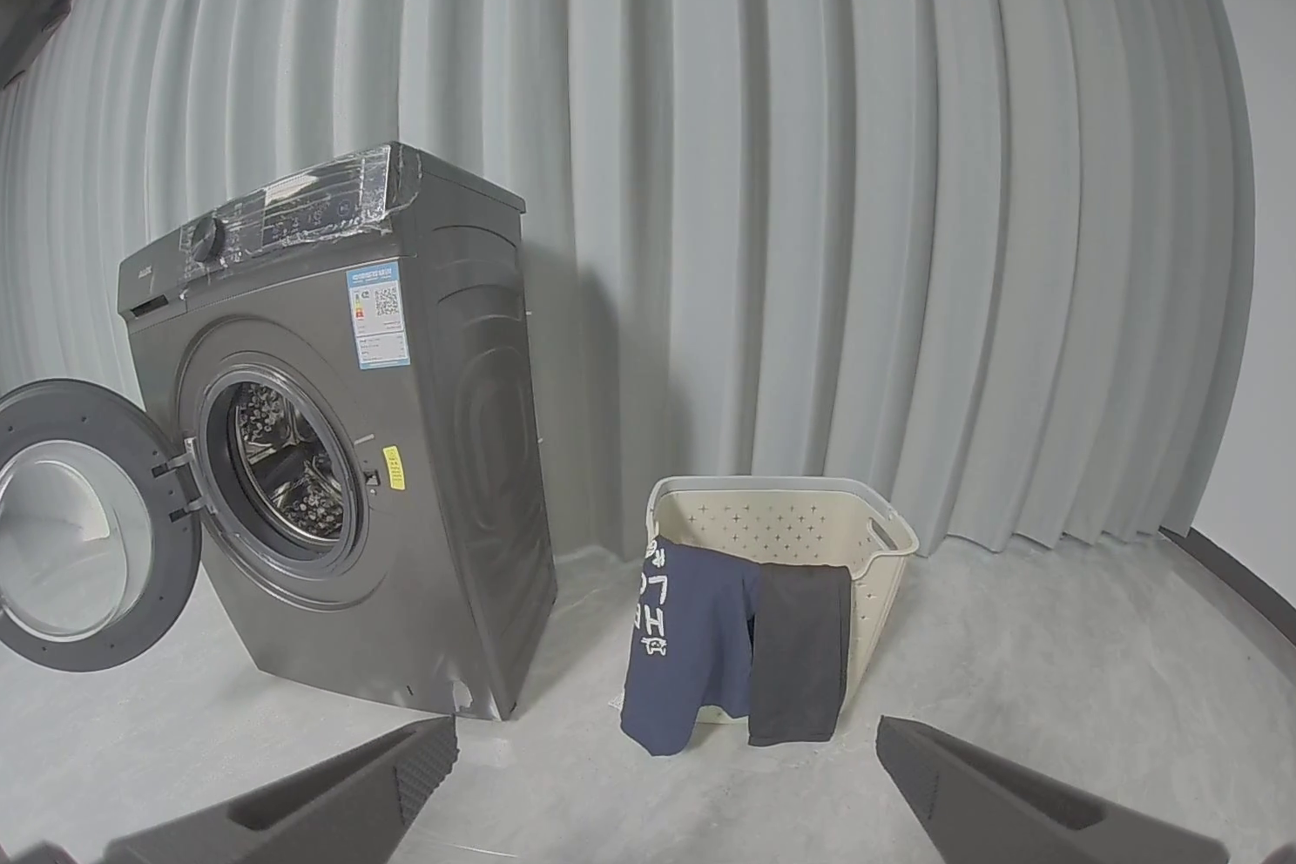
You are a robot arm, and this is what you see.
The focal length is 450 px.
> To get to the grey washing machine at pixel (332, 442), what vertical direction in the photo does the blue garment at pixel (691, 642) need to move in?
up
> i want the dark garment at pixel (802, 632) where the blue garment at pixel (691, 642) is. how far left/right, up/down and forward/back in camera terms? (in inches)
5.5 inches left, 0.5 inches down and 0.4 inches forward
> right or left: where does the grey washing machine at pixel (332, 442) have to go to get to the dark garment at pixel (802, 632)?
right
